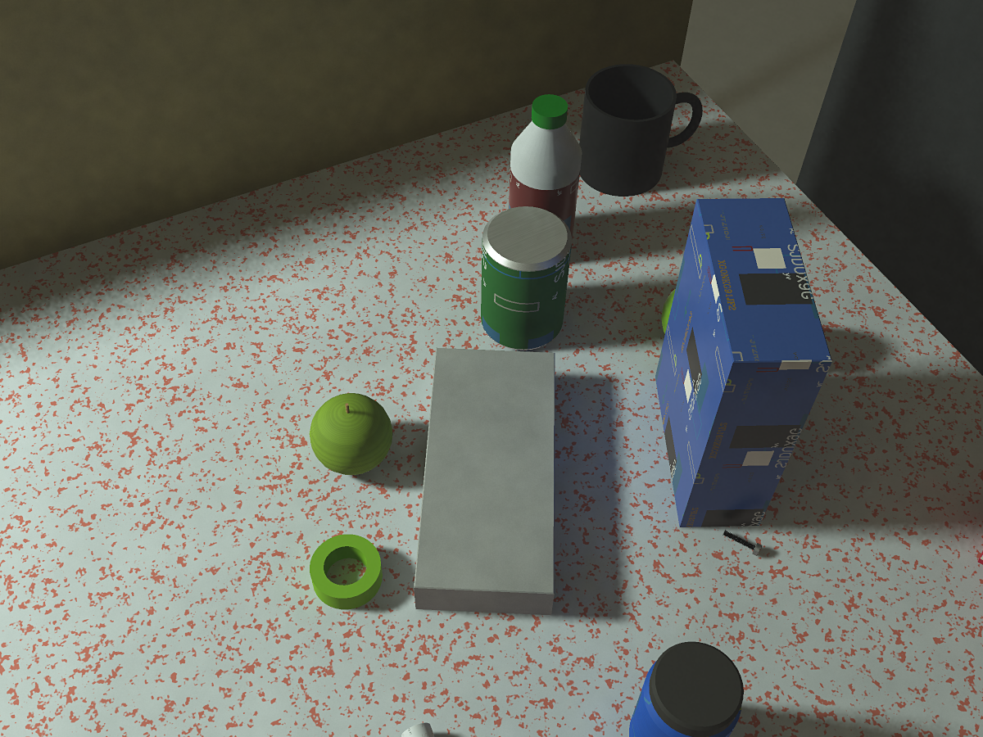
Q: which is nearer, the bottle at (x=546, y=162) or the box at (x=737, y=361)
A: the box
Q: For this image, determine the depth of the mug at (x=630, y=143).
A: 100.8 centimetres
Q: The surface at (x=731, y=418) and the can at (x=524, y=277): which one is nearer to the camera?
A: the surface at (x=731, y=418)
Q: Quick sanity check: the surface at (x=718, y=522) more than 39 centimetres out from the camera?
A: yep
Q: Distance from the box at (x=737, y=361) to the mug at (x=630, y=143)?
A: 40.1 centimetres
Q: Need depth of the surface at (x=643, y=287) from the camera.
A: 98.8 centimetres
